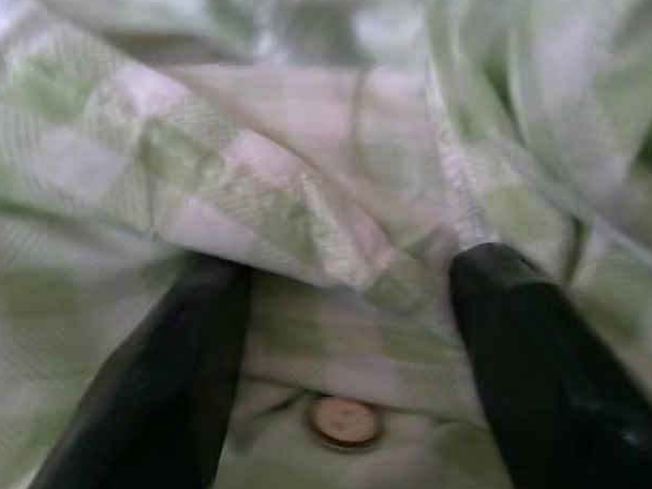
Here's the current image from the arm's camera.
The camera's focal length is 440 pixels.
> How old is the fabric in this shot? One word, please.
Unknown
> Depth of the surface at column 314, row 347 from the viewer in inches?
3.5 inches
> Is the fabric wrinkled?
Yes, the fabric is bunched up in folds.
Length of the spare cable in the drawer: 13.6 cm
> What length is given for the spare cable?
The spare cable is listed as 13.6 cm long.
> the depth at the round button located at column 344, row 420 in inches?
3.4 inches
> What's the straight distance from the round button located at column 344, row 420 over to the surface at column 314, row 347 in inches?
0.6 inches
> The surface at column 554, row 120 is how far from the camera in inches?
3.4 inches
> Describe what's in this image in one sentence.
Two dark gripper fingers reach over crumpled green, white and pale pink checked fabric, with a small round brownish disc, possibly a button or coin, lying between them.
